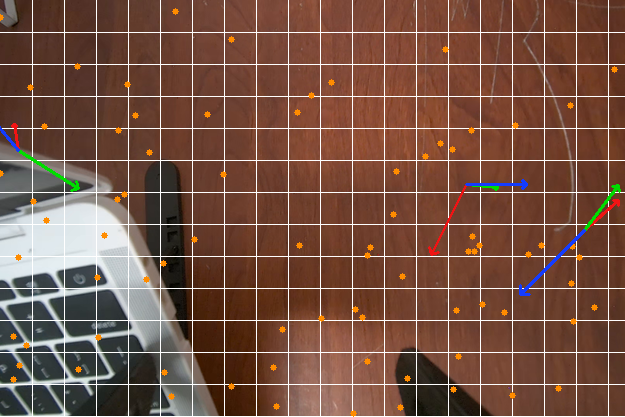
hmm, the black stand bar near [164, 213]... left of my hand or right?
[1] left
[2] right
[1] left
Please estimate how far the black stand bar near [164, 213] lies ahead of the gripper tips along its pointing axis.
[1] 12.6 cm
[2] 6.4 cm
[1] 12.6 cm
